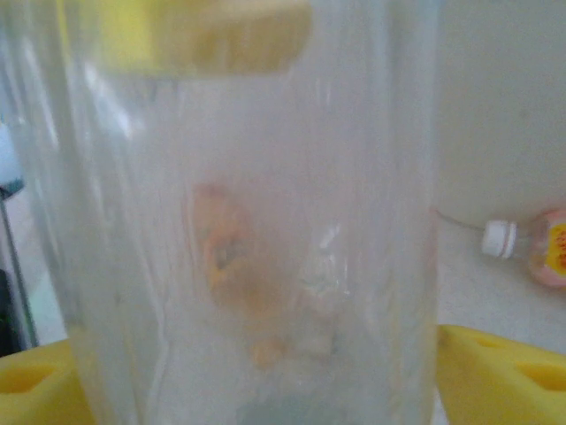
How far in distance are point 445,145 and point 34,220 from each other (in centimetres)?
56.9

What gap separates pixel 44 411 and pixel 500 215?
33.9 cm

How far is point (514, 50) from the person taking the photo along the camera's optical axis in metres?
0.18

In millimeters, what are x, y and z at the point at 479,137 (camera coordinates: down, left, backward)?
(-54, -142, -243)

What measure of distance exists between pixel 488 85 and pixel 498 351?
18.6cm

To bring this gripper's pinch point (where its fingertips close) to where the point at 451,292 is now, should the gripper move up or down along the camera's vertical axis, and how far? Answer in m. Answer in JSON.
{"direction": "down", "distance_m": 0.036}

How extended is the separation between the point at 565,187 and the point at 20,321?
578 mm

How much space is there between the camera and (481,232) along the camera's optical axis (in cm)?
33.2

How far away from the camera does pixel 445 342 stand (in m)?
0.09

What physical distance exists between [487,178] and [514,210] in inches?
1.81

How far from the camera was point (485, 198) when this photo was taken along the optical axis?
0.964 feet

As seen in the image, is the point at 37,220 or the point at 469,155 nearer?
the point at 469,155

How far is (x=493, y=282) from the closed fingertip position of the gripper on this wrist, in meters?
0.28

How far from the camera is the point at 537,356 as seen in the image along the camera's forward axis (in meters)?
0.07

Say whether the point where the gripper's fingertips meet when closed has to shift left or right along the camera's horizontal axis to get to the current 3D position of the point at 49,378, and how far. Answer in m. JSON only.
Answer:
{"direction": "left", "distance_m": 0.045}

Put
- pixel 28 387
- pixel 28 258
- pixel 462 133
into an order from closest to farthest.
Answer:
1. pixel 28 387
2. pixel 462 133
3. pixel 28 258

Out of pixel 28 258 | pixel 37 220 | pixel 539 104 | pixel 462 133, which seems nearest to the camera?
pixel 539 104

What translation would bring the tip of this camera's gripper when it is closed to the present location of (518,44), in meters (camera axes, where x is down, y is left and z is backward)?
(-0.122, -0.122, -0.084)

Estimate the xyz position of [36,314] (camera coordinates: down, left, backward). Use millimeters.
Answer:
(124, 298, -423)

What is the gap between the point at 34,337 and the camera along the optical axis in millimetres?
408

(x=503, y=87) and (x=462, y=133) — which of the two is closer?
(x=503, y=87)

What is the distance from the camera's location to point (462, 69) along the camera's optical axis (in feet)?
0.68

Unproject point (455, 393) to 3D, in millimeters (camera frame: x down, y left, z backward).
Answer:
(44, -43, -84)

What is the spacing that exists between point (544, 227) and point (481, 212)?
0.05 metres

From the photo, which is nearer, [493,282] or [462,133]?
[462,133]

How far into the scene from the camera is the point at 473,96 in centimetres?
21.8

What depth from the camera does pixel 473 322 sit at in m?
0.29
